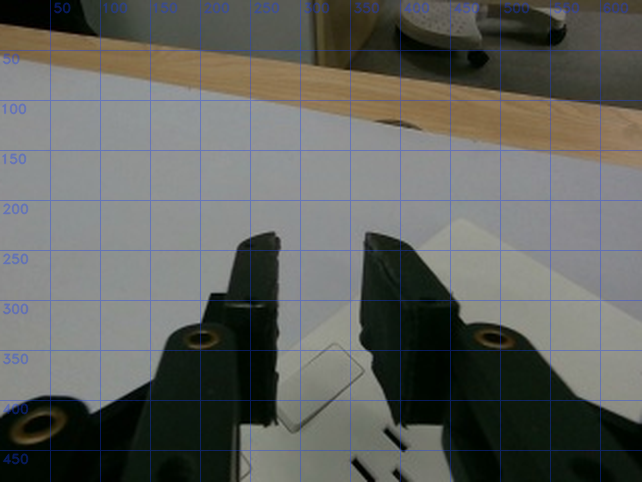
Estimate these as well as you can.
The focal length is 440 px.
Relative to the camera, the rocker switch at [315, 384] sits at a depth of 133 mm.
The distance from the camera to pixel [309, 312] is 180 mm.
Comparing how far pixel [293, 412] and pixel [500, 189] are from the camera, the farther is pixel [500, 189].
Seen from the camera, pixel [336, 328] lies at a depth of 147 mm.
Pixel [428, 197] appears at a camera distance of 226 mm.
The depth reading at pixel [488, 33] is 1771 mm.
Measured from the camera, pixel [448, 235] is 174 mm away.
